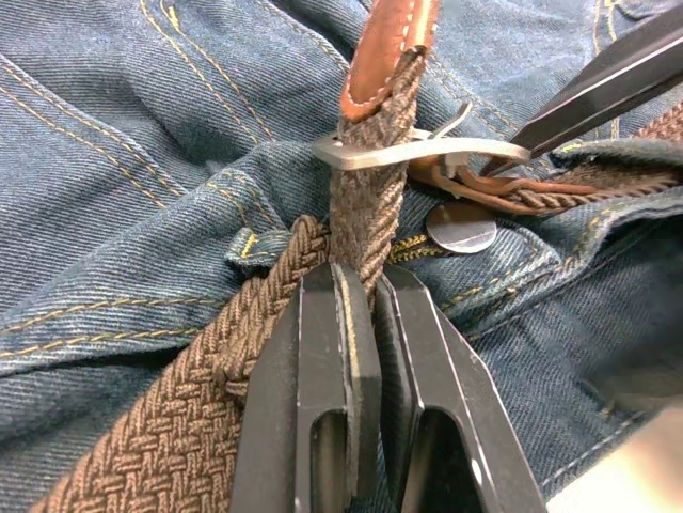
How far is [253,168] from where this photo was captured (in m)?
0.111

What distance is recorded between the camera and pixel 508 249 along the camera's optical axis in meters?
0.102

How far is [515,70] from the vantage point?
0.162m

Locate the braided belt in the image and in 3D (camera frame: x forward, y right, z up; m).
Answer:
[161,428], at (0.073, -0.031, -0.030)

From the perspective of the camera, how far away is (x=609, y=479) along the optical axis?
9.9 cm

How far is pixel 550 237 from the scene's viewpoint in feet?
0.345

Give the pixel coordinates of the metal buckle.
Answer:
(416,149)

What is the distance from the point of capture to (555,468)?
92 millimetres

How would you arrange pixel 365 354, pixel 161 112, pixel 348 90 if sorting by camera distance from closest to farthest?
pixel 365 354 < pixel 348 90 < pixel 161 112

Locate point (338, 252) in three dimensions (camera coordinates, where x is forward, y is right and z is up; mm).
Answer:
(94, 0, 1)

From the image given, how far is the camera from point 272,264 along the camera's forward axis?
0.101 meters

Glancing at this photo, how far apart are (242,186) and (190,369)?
0.157ft

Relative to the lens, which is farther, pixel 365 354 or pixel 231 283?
pixel 231 283

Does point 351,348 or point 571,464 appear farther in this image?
point 571,464

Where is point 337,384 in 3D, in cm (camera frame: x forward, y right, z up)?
(5.9, 0.0, -1.8)

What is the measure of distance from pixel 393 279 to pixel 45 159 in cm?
9.4

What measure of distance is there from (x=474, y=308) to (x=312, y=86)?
79mm

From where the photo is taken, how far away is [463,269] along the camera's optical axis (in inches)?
3.92

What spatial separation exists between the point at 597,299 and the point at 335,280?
0.072m
